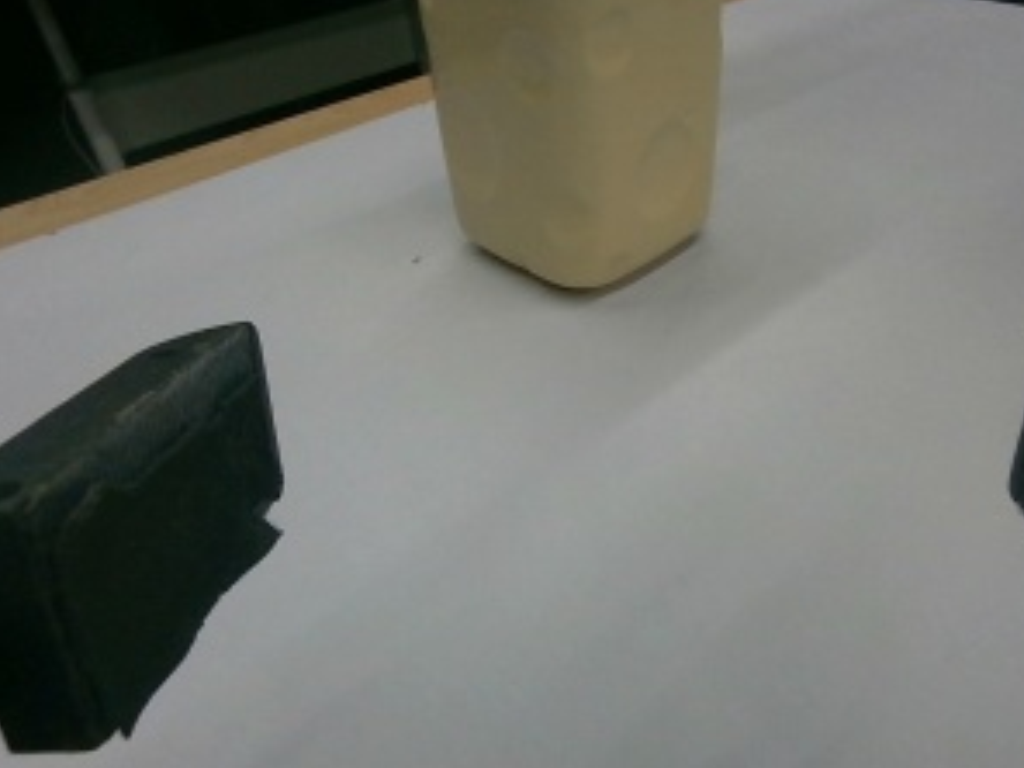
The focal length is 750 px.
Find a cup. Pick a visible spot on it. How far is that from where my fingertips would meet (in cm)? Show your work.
Where the fingertips would meet: pixel (625, 348), depth ≈ 10.8 cm
Cup: pixel (579, 112), depth ≈ 22.6 cm
Forward = object depth − fingertip depth = 22.6 − 10.8 = 11.8 cm
Right of the fingertips ≈ -0.9 cm
Down from the fingertips ≈ -7.6 cm
Distance = √(forward² + right² + down²) = √(11.8² + (-0.9)² + (-7.6)²) = 14.1 cm
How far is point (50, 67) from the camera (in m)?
1.299
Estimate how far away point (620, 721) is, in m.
0.157
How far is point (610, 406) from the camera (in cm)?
23.3
